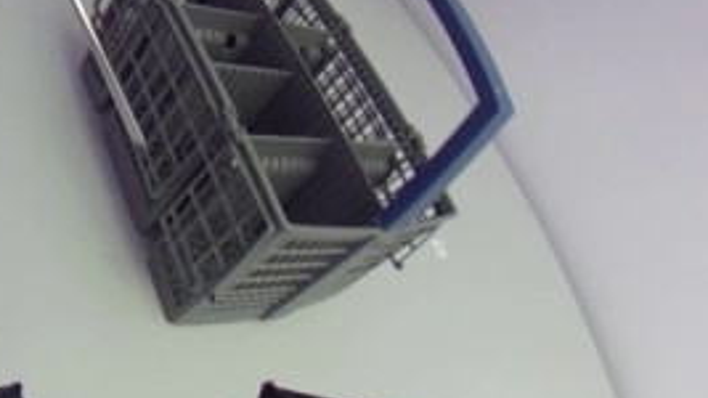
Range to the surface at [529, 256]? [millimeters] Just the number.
696
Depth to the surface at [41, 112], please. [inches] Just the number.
13.8
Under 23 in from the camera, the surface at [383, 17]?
no
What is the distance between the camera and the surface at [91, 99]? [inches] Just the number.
15.1
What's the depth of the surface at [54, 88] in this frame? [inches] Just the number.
14.6
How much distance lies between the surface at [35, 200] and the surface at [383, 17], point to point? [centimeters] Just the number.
61.0
